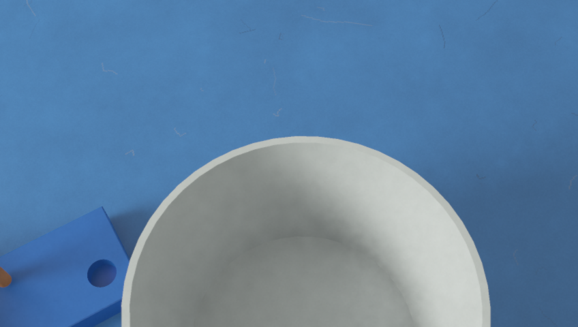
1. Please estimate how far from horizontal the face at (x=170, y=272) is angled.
about 79 deg
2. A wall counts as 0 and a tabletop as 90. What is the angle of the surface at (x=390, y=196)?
about 10 deg
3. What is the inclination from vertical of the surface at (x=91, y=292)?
about 90 deg
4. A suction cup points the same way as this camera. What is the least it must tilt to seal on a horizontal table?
about 28 deg
